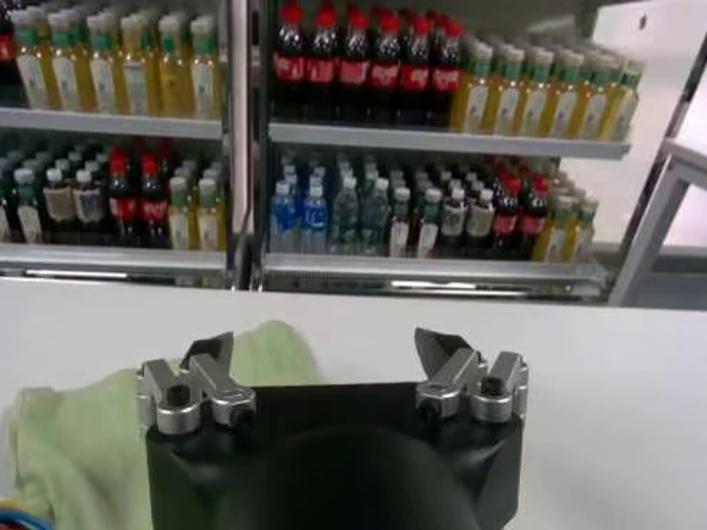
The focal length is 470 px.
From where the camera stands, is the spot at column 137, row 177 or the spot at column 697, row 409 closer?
spot at column 697, row 409

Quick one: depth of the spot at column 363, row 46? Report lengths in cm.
104.6

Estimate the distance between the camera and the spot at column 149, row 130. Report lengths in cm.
104.0

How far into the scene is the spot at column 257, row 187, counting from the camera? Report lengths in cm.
108.2

